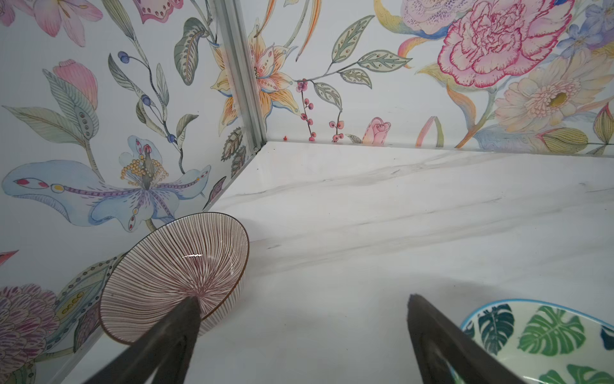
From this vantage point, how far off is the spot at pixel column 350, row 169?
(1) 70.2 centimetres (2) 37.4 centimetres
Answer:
(2)
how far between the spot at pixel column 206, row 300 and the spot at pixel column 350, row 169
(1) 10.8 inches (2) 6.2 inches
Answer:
(1)
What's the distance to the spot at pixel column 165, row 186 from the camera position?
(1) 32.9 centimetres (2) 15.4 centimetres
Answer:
(1)
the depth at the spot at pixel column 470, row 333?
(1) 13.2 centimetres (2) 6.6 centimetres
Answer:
(1)
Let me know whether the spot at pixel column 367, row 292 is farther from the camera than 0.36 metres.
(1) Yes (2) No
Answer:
(2)
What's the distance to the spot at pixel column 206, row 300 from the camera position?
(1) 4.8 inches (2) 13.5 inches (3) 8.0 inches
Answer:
(3)
